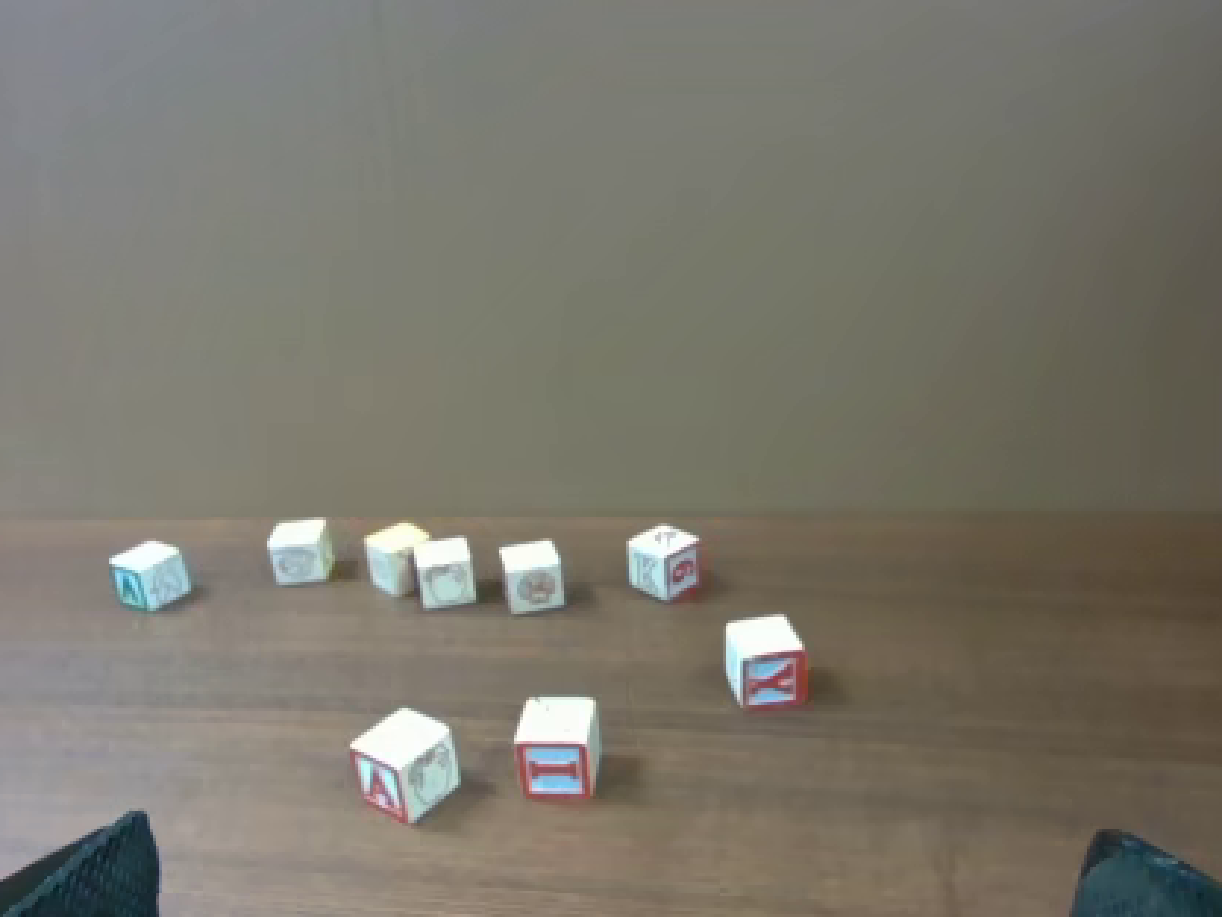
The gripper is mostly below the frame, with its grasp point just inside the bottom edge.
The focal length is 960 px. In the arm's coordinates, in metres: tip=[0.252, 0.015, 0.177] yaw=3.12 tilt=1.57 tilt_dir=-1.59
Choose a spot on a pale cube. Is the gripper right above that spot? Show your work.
Pale cube: at (530, 559)
Going straight down, the gripper lands: below the picture
Offset right in the picture: about -0.058 m
Offset up in the picture: about 0.392 m
Picture right, in the arm's axes = (cos(yaw), sin(yaw)) = (cos(3.12), sin(3.12)) = (-1.000, 0.022)
Picture up, in the arm's axes = (-sin(yaw), cos(yaw)) = (-0.022, -1.000)
Move = offset right * picture right + offset up * picture up = -0.058 * (-1.000, 0.022) + 0.392 * (-0.022, -1.000) = (0.049, -0.393) m
Goal = tip + move = (0.252, 0.015) + (0.049, -0.393) = (0.301, -0.378) m
Length of the move = sqrt(0.049^2 + (-0.393)^2) = 0.396 m
Lined up (within 0.02 m)? 0.396 >= 0.02, so no
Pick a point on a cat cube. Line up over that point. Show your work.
Cat cube: at (765, 659)
Going straight down, the gripper lands: below the picture
Offset right in the picture: about 0.054 m
Offset up in the picture: about 0.286 m
Picture right, in the arm's axes = (cos(yaw), sin(yaw)) = (cos(3.12), sin(3.12)) = (-1.000, 0.022)
Picture up, in the arm's axes = (-sin(yaw), cos(yaw)) = (-0.022, -1.000)
Move = offset right * picture right + offset up * picture up = 0.054 * (-1.000, 0.022) + 0.286 * (-0.022, -1.000) = (-0.060, -0.285) m
Goal = tip + move = (0.252, 0.015) + (-0.060, -0.285) = (0.192, -0.270) m
Length of the move = sqrt((-0.060)^2 + (-0.285)^2) = 0.291 m
Lined up already (within 0.02 m)? 0.291 >= 0.02, so no
